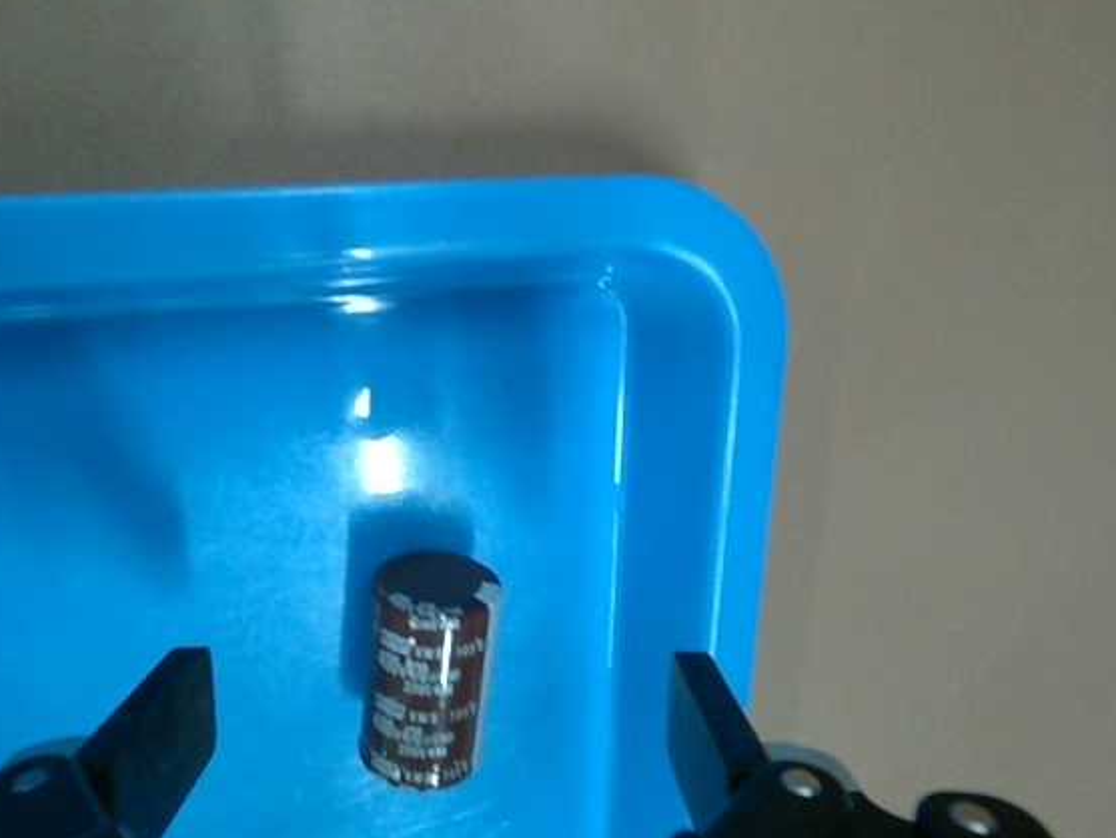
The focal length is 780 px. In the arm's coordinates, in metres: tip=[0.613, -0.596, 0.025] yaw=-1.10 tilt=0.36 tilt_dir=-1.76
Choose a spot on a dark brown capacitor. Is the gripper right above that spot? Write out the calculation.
Dark brown capacitor: at (427, 666)
Going straight down, the gripper lands at: (437, 689)
Gap right in the picture: about -0.001 m
Gap up in the picture: about 0.006 m
Picture right, in the arm's axes = (cos(yaw), sin(yaw)) = (cos(-1.10), sin(-1.10)) = (0.454, -0.891)
Picture up, in the arm's axes = (-sin(yaw), cos(yaw)) = (0.891, 0.454)
Move = gap right * picture right + gap up * picture up = -0.001 * (0.454, -0.891) + 0.006 * (0.891, 0.454) = (0.005, 0.004) m
Goal = tip + move = (0.613, -0.596) + (0.005, 0.004) = (0.618, -0.592) m
Distance to move = sqrt(0.005^2 + 0.004^2) = 0.006 m
Lined up (within 0.02 m)? 0.006 < 0.02, so yes
